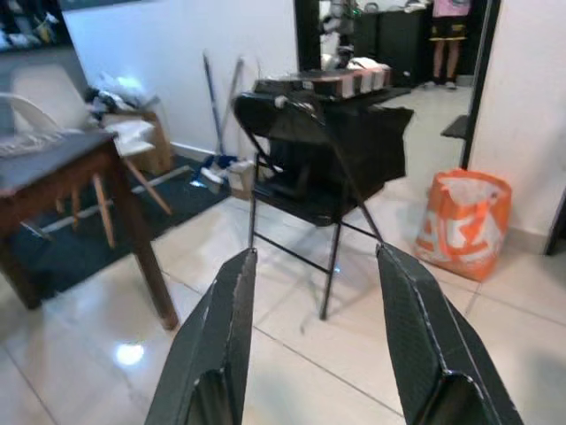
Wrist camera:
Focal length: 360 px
Operator: Which is further into the scene, the spot at [382, 273] or the spot at [28, 154]?
Robot: the spot at [28, 154]
Operator: Report the depth value at the spot at [457, 201].
Robot: 1332 mm
Operator: How much farther off is the spot at [327, 317] than the spot at [244, 257]?
Robot: 1067 mm
